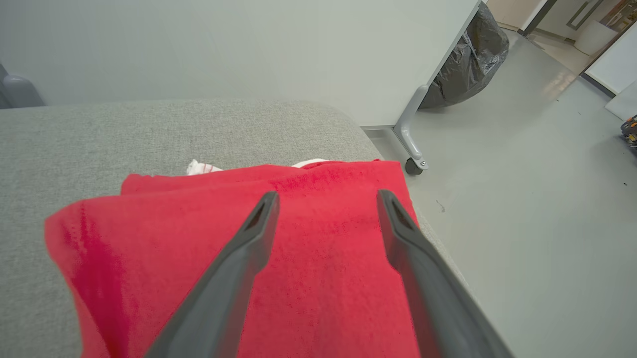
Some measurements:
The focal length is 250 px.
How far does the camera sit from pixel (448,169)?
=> Looks like 0.977 m.
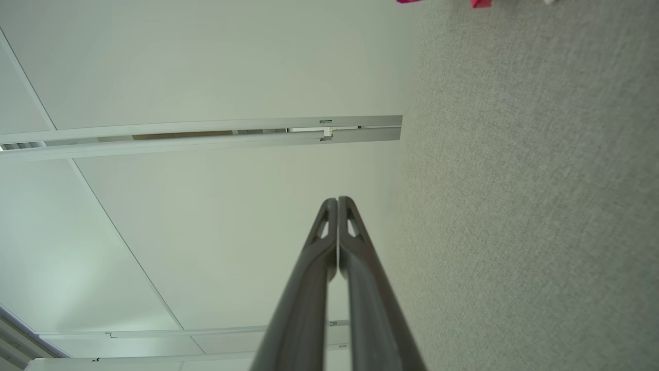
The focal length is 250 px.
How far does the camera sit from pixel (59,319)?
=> Looks like 1.205 m.
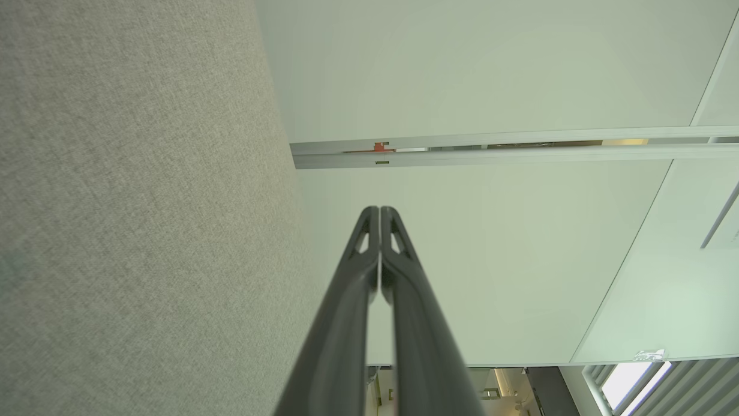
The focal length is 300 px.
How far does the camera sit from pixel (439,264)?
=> Looks like 0.952 m.
